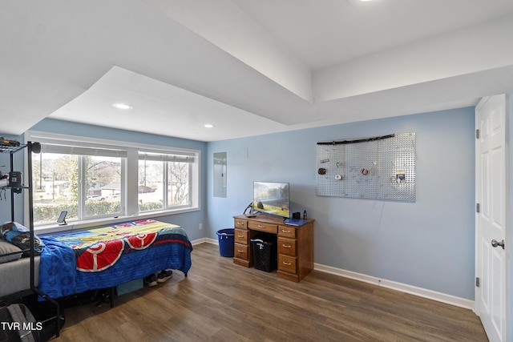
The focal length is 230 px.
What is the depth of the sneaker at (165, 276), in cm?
320.9
